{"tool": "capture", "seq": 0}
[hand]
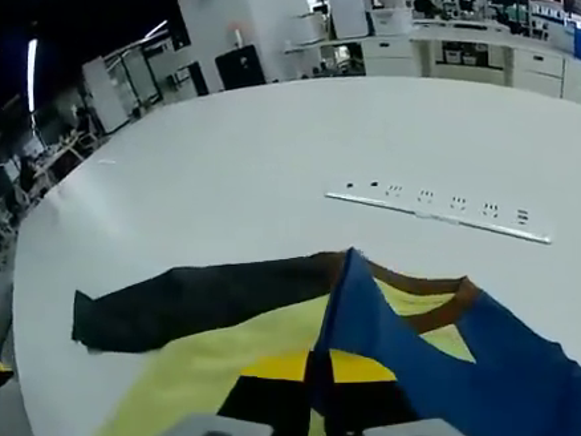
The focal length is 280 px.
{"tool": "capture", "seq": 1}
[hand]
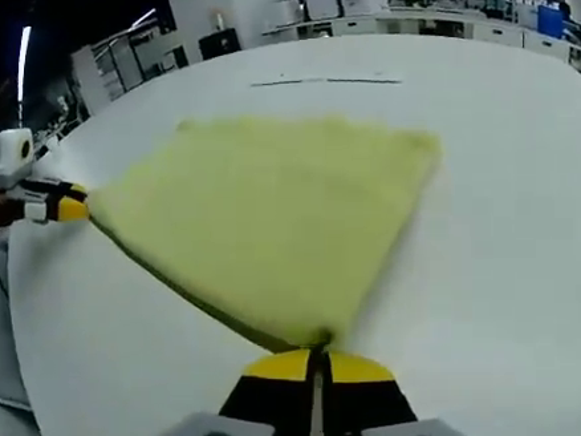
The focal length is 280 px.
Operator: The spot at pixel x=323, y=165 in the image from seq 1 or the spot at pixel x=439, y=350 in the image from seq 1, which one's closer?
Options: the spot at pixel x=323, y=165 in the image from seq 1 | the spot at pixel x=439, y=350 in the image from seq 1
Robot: the spot at pixel x=439, y=350 in the image from seq 1
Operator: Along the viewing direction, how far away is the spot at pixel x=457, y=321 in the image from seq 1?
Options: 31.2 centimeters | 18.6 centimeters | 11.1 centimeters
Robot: 11.1 centimeters
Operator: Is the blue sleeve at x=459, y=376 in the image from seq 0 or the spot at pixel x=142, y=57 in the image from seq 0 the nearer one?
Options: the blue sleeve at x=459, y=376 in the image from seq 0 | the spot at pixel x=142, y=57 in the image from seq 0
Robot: the blue sleeve at x=459, y=376 in the image from seq 0
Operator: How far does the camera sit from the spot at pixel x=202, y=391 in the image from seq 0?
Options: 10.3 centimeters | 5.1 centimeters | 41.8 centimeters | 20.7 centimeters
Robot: 20.7 centimeters
